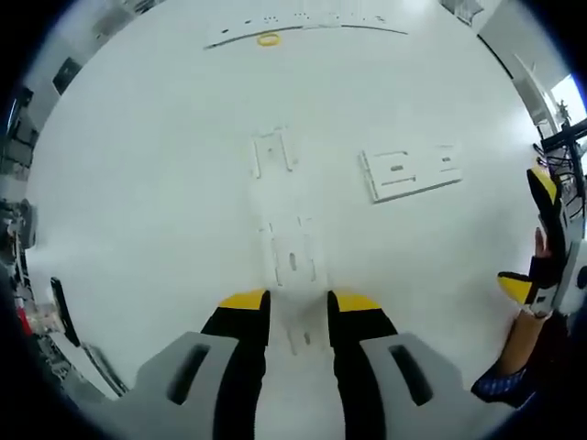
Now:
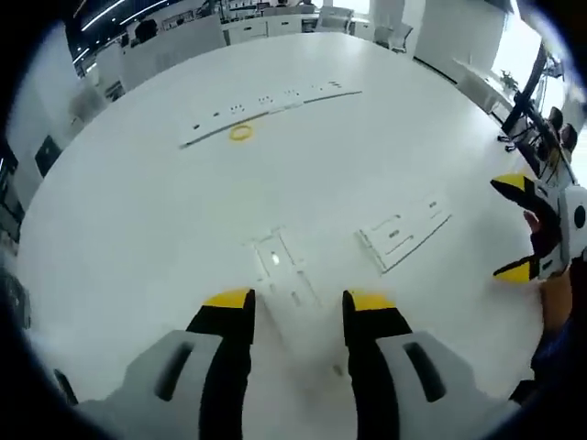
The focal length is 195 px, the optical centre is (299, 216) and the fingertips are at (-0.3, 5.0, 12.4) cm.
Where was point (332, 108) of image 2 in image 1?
[369, 38]
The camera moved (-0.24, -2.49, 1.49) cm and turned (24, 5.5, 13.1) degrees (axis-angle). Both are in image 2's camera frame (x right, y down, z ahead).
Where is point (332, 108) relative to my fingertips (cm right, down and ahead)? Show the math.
In image 1: (369, 38)
Lens distortion: too large to triangulate
Depth by eye ≈ 21.6 cm
Right of the camera ≈ 4.2 cm
Down from the camera ≈ -13.6 cm
Offset = (right, down, depth) − fingertips = (4.2, -13.6, 21.6) − (-0.3, 5.0, 12.4) = (4.5, -18.6, 9.2) cm
Between the fingers? no
